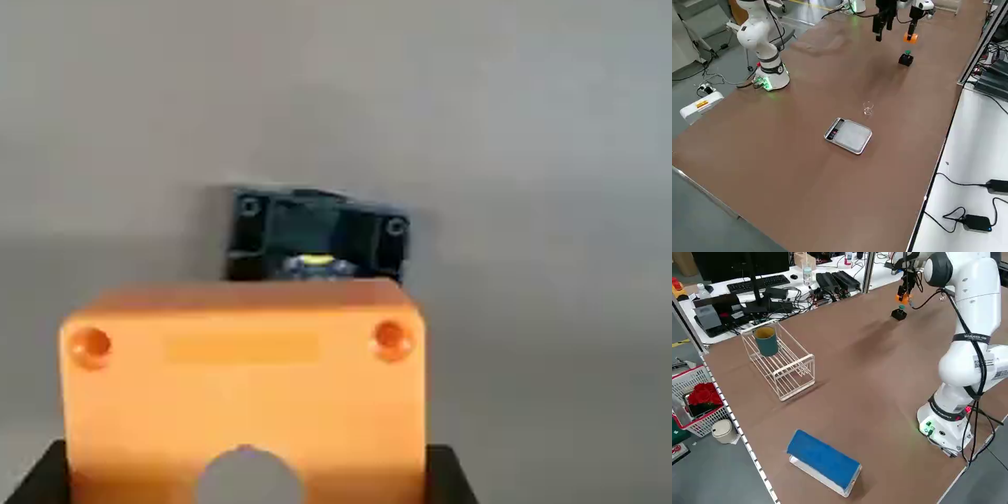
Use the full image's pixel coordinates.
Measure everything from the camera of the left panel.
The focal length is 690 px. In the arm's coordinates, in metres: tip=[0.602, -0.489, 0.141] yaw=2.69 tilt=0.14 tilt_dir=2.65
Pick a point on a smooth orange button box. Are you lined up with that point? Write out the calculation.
Smooth orange button box: pixel (257, 393)
Going straight down, the gripper lands at: (256, 463)
Gap right in the image: about -0.001 m
Gap up in the image: about 0.025 m
Image right, in the arm's axes = (cos(yaw), sin(yaw)) = (cos(2.69), sin(2.69)) = (-0.900, 0.436)
Image up, in the arm's axes = (-sin(yaw), cos(yaw)) = (-0.436, -0.900)
Move = gap right * image right + gap up * image up = -0.001 * (-0.900, 0.436) + 0.025 * (-0.436, -0.900) = (-0.010, -0.023) m
Target = tip + move = (0.602, -0.489) + (-0.010, -0.023) = (0.592, -0.512) m
Length of the move = sqrt((-0.010)^2 + (-0.023)^2) = 0.025 m
Lined up (within 0.02 m)? 0.025 >= 0.02, so no
